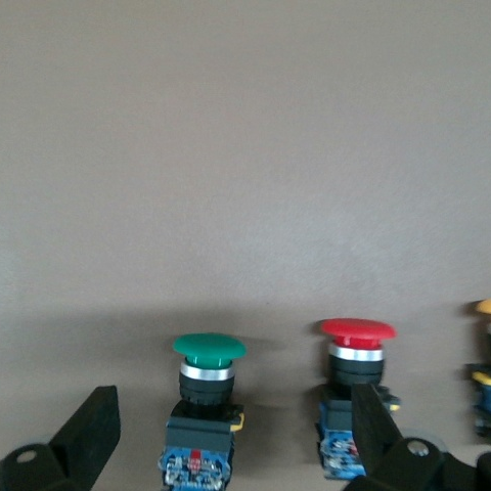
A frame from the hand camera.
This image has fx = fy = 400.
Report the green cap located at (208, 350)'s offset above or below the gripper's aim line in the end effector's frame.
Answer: Up by 0.4 cm
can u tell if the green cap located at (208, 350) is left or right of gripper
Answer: Left
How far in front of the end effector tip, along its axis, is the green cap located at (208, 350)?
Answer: 3.6 cm
